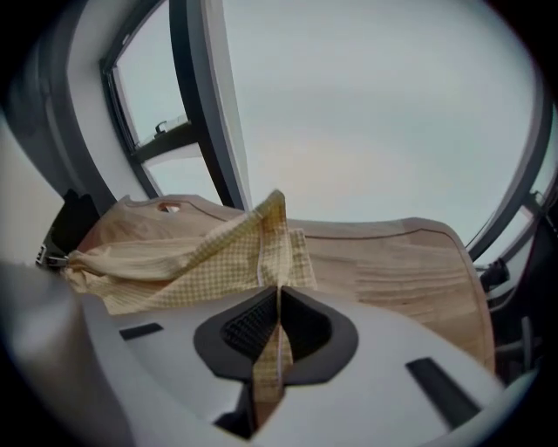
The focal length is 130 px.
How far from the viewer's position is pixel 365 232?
17.6cm

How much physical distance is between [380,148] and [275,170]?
421mm

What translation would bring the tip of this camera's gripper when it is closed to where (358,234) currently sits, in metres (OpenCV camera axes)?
(0.125, -0.032, 0.069)

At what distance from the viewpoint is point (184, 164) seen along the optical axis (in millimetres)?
627

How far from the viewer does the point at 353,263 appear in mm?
146

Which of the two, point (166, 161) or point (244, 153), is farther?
point (166, 161)

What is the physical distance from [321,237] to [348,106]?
0.440 m

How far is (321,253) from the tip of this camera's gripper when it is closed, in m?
0.083

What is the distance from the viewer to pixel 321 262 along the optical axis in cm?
15.3

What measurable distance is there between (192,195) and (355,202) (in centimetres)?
61.7

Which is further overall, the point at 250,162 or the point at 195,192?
the point at 195,192

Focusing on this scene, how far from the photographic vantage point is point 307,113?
36.5 cm

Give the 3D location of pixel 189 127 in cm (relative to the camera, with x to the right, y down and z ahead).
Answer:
(-37.8, -39.1, 41.8)

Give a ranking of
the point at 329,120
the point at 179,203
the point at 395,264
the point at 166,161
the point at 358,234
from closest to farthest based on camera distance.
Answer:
the point at 395,264, the point at 358,234, the point at 179,203, the point at 329,120, the point at 166,161

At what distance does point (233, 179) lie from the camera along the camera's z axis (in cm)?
59.0

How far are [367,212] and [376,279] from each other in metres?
0.523

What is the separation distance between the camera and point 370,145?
36.6 cm

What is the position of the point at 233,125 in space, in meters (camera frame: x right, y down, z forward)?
(-0.191, -0.395, 0.456)

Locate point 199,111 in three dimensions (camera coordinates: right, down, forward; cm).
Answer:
(-28.7, -39.3, 34.3)

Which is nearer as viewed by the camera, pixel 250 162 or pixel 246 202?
pixel 250 162

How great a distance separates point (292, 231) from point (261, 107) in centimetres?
47.9

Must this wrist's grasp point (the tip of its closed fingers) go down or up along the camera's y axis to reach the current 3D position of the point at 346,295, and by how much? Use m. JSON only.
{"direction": "down", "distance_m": 0.028}

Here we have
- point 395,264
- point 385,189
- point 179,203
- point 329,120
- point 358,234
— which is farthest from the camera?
point 385,189

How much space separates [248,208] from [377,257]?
0.674 meters

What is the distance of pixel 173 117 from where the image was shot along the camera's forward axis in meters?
0.463

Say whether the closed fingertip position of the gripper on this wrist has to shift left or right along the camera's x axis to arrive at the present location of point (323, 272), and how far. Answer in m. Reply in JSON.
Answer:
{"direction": "right", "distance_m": 0.060}

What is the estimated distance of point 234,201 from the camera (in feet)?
2.060
